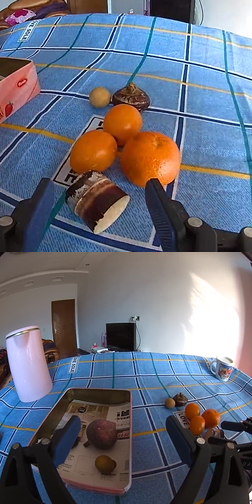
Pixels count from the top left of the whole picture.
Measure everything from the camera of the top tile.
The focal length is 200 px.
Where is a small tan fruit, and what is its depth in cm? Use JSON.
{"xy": [98, 97], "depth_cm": 22.5}
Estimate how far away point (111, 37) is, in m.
0.38
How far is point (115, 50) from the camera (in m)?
0.36
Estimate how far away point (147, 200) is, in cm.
10.6
